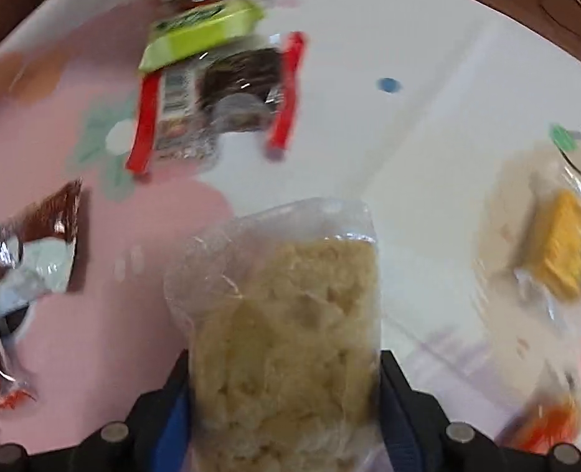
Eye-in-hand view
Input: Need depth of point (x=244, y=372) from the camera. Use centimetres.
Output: roughly 9.3 centimetres
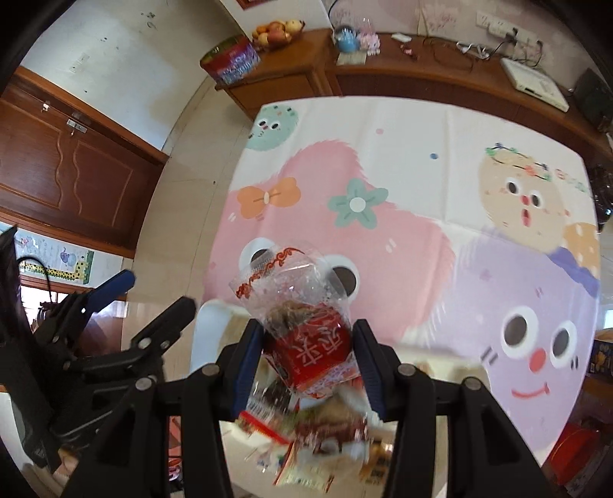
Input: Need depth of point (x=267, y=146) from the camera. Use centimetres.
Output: roughly 35.4 centimetres
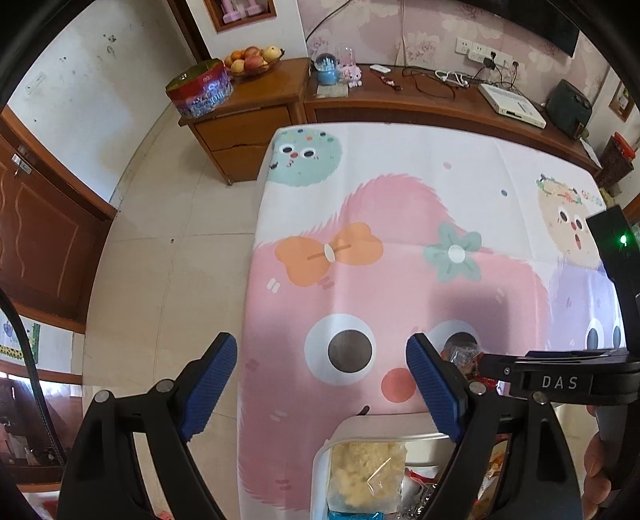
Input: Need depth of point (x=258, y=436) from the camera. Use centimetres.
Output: roughly 19.6 centimetres
